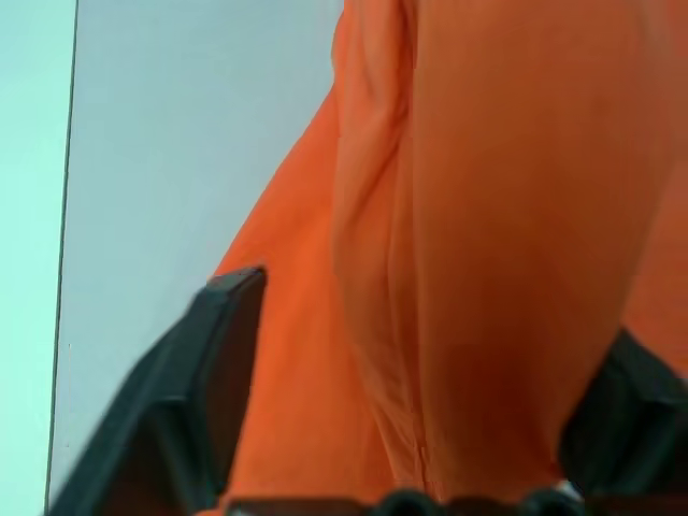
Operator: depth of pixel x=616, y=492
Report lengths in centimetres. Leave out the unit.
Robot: 6.2
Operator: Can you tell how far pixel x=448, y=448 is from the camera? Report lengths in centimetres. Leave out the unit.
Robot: 8.0
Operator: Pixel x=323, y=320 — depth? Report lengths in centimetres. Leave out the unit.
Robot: 15.6
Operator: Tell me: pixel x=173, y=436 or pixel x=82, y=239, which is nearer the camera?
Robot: pixel x=173, y=436
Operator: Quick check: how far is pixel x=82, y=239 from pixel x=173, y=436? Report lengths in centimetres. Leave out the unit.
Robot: 18.5
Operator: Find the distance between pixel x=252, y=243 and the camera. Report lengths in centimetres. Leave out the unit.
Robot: 16.8
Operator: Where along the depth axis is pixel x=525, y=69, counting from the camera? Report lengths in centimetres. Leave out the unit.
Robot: 8.2
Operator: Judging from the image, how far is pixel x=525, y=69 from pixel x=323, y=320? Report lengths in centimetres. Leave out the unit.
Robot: 10.4
